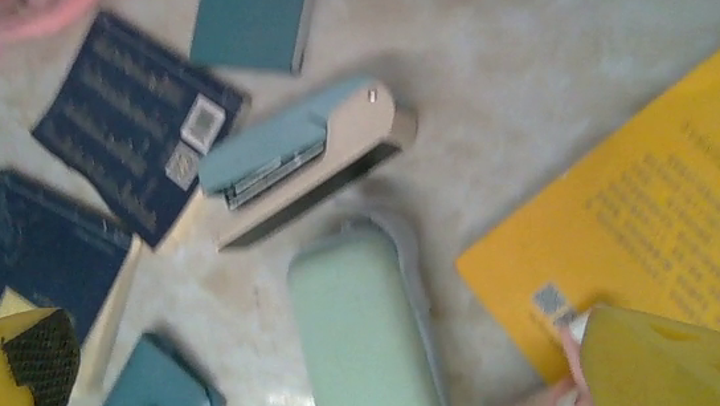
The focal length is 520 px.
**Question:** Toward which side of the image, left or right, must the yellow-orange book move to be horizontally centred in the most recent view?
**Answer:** left

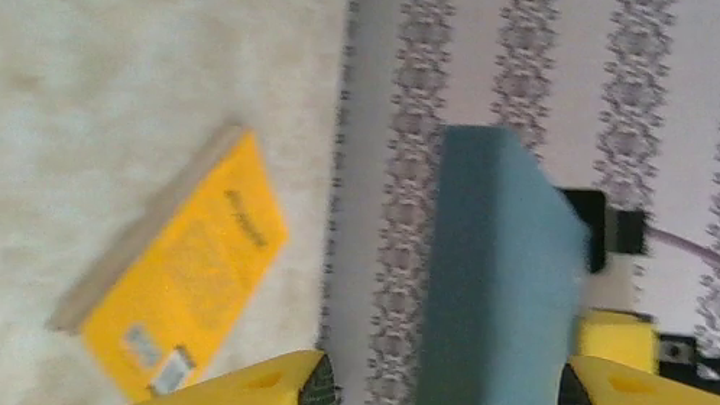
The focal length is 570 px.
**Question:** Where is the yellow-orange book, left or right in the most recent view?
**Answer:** left

